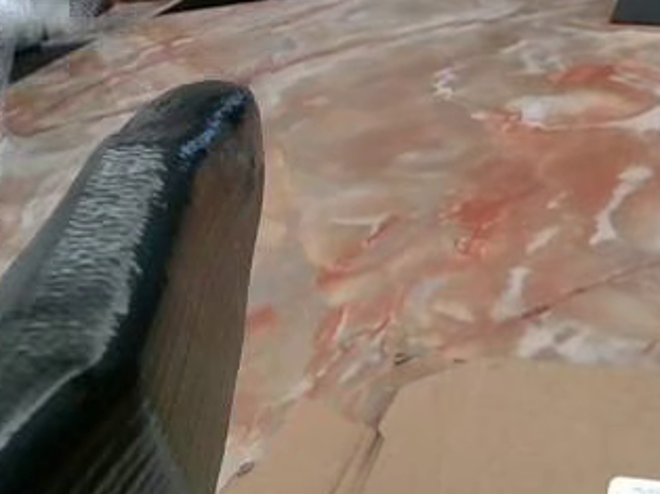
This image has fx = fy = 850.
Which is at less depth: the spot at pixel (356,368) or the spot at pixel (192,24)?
the spot at pixel (356,368)
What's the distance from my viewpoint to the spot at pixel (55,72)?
about 37.5 inches
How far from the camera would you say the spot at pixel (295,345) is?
about 14.8 inches
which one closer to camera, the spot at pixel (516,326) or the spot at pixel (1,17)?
the spot at pixel (1,17)
